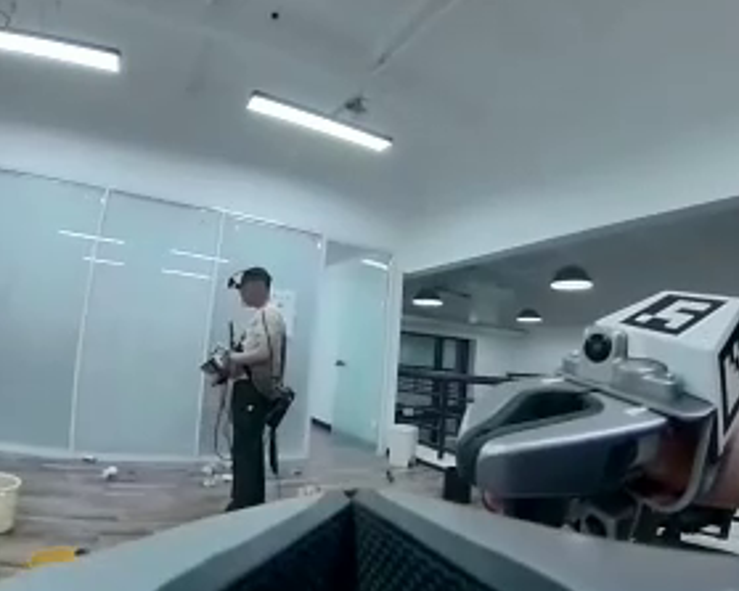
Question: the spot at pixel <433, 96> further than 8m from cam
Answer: Nope

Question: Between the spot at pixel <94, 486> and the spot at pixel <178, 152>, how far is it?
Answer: Estimated: 3.16m.

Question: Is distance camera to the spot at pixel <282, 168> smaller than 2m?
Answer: Nope

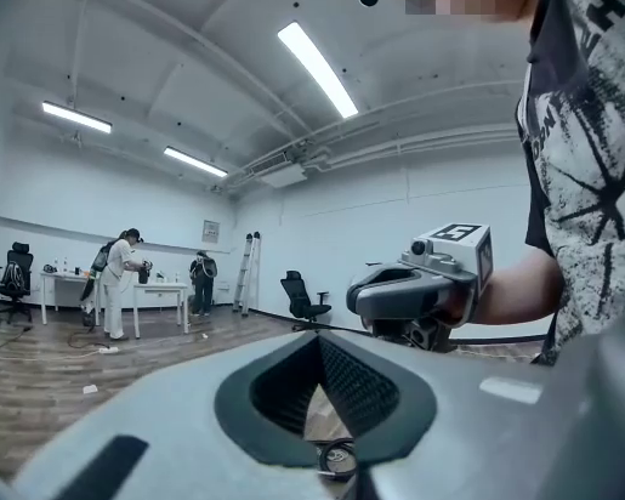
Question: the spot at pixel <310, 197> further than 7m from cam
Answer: Nope

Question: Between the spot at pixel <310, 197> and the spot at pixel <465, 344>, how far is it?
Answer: Estimated: 3.76m.

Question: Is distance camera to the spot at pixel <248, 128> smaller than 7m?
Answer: Yep

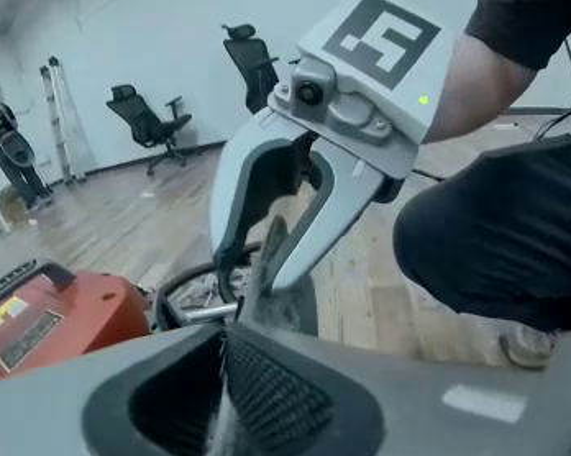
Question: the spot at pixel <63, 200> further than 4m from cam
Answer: Nope

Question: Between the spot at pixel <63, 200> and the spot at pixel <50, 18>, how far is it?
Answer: Estimated: 3.00m.

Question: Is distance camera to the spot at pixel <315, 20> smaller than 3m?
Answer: Yep

